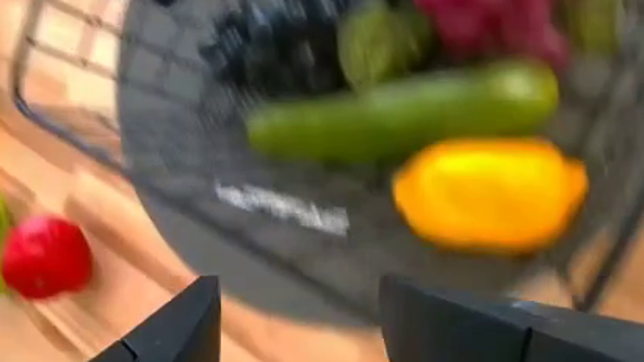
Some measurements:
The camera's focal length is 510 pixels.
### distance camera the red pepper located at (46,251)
37.5 cm, roughly.

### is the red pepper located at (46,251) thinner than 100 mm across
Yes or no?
Yes.

